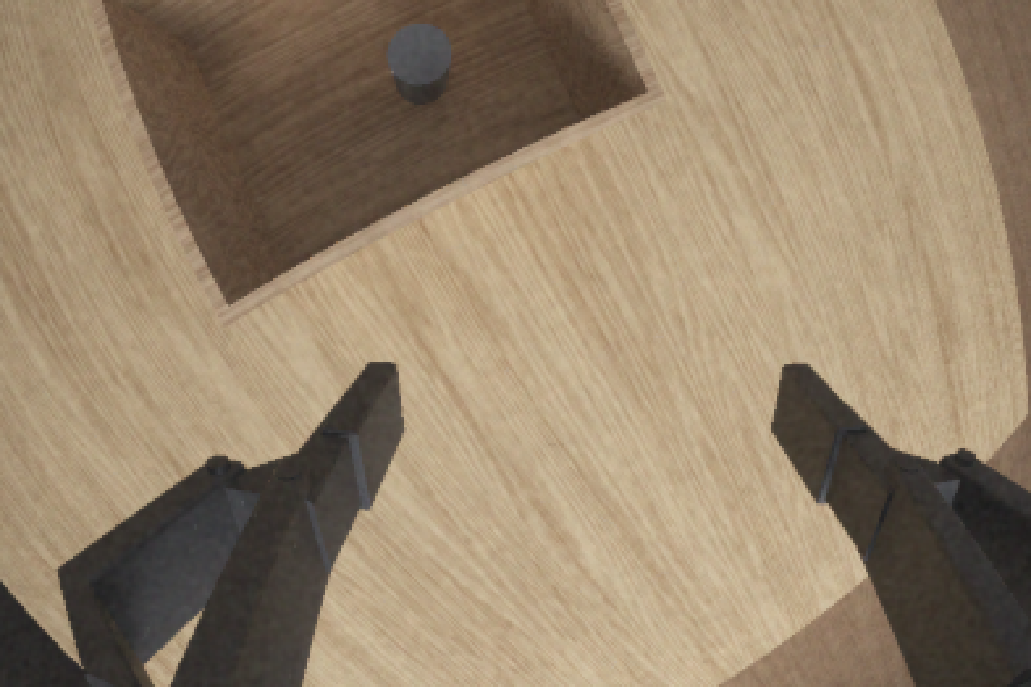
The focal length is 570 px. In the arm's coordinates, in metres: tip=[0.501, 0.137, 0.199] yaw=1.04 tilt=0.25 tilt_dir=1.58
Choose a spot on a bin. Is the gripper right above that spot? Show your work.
Bin: at (313, 17)
Spot straight below the gripper: (512, 297)
Offset right in the picture ≈ -0.096 m
Offset up in the picture ≈ 0.134 m
Picture right, in the arm's axes = (cos(yaw), sin(yaw)) = (cos(1.04), sin(1.04)) = (0.506, 0.862)
Picture up, in the arm's axes = (-sin(yaw), cos(yaw)) = (-0.862, 0.506)
Move = offset right * picture right + offset up * picture up = -0.096 * (0.506, 0.862) + 0.134 * (-0.862, 0.506) = (-0.164, -0.015) m
Target = tip + move = (0.501, 0.137) + (-0.164, -0.015) = (0.337, 0.122) m
Length of the move = sqrt((-0.164)^2 + (-0.015)^2) = 0.165 m
Lined up (within 0.02 m)? 0.165 >= 0.02, so no
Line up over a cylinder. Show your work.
Cylinder: at (421, 61)
Spot straight below the gripper: (512, 297)
Offset right in the picture ≈ -0.043 m
Offset up in the picture ≈ 0.099 m
Picture right, in the arm's axes = (cos(yaw), sin(yaw)) = (cos(1.04), sin(1.04)) = (0.506, 0.862)
Picture up, in the arm's axes = (-sin(yaw), cos(yaw)) = (-0.862, 0.506)
Move = offset right * picture right + offset up * picture up = -0.043 * (0.506, 0.862) + 0.099 * (-0.862, 0.506) = (-0.107, 0.013) m
Target = tip + move = (0.501, 0.137) + (-0.107, 0.013) = (0.394, 0.150) m
Length of the move = sqrt((-0.107)^2 + 0.013^2) = 0.108 m
Already lined up (within 0.02 m)? 0.108 >= 0.02, so no
